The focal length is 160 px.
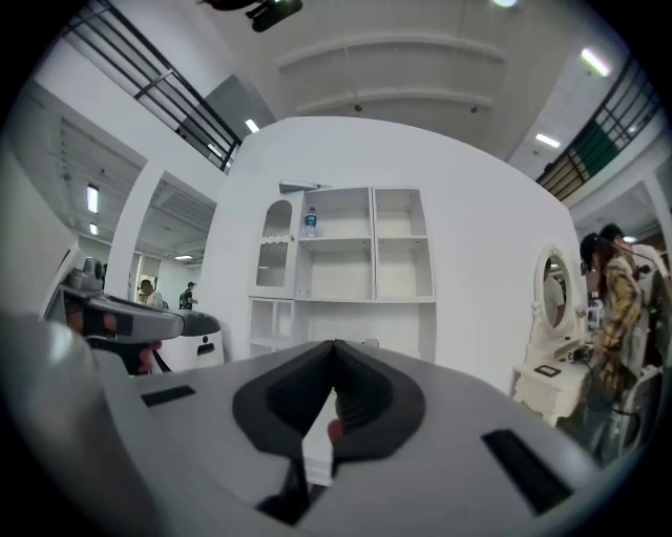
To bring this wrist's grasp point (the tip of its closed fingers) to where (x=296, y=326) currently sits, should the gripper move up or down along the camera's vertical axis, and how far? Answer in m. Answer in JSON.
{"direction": "down", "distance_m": 0.259}

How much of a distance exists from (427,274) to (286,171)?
1418 millimetres

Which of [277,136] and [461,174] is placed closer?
[461,174]

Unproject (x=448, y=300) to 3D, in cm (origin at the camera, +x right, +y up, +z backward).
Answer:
(65.1, -19.9, -80.1)

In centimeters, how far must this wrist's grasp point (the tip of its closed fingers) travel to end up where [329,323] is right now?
90.0

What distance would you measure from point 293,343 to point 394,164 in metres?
1.405

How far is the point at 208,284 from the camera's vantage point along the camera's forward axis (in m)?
1.278

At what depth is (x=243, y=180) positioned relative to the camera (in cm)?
145.4

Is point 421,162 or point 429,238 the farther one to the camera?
point 421,162

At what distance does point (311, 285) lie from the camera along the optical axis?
101.0cm

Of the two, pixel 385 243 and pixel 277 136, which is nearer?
pixel 385 243

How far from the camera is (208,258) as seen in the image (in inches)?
53.11

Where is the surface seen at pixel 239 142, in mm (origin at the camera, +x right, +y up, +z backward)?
(-1601, 2054, -1963)

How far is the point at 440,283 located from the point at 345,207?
0.764 m

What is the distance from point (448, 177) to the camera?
961 mm

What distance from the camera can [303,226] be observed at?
35.05 inches

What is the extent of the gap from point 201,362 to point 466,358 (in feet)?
5.551

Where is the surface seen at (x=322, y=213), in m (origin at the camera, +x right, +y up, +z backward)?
(-0.102, 0.379, -1.096)

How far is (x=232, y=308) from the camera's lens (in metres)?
1.140

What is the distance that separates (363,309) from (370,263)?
0.287m

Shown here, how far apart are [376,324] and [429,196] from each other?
0.931 metres

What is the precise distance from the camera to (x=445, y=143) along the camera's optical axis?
1.052 m

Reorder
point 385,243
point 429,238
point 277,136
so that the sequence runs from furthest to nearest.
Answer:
1. point 277,136
2. point 385,243
3. point 429,238

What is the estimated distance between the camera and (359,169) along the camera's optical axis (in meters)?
1.121

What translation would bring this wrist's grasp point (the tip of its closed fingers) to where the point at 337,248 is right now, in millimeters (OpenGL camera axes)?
(10, 162, -826)

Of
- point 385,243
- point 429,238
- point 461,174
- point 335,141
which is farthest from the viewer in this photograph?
point 335,141

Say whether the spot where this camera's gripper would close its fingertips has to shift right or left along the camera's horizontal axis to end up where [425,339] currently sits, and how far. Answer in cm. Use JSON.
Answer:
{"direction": "right", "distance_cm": 48.0}
